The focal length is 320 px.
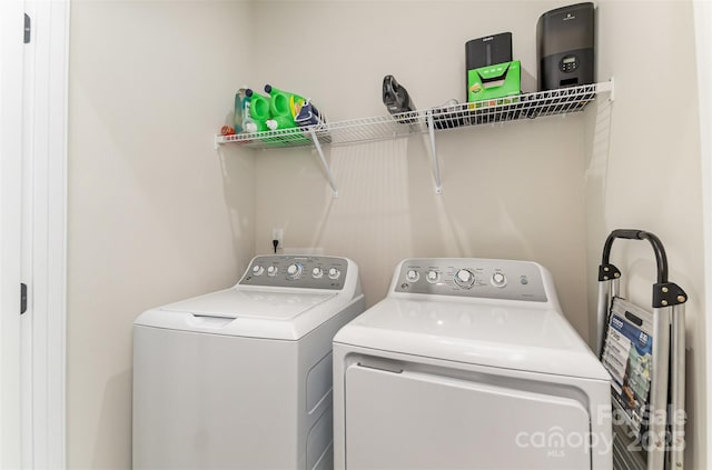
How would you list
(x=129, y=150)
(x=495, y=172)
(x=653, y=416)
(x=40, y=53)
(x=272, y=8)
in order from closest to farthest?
(x=653, y=416) → (x=40, y=53) → (x=129, y=150) → (x=495, y=172) → (x=272, y=8)

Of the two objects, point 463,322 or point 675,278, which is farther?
point 463,322

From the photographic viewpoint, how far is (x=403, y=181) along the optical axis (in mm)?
1703

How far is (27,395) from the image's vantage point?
3.04 ft

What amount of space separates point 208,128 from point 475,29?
4.69 feet

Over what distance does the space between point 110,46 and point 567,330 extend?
1816 mm

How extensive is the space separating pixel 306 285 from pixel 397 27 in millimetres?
1455

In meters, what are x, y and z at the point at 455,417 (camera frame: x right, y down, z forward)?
(0.25, 0.46, 0.81)

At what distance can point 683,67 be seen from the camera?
2.37ft

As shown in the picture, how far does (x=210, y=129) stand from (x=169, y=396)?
124 cm

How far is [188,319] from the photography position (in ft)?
3.52

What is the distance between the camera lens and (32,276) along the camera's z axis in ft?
3.09

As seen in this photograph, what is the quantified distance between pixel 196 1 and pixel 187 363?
1671 mm

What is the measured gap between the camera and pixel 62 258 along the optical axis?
1.01 m

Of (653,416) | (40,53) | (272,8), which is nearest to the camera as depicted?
(653,416)

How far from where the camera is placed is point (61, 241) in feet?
3.29

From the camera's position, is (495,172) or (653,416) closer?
(653,416)

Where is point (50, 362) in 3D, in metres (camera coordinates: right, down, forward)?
(-0.94, 0.39, 0.98)

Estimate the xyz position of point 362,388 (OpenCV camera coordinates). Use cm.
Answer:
(2, 44, 90)

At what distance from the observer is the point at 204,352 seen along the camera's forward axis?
1.02m

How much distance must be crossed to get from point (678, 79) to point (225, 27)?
197 cm

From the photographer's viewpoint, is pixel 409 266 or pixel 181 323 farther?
pixel 409 266

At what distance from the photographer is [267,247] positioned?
198 cm
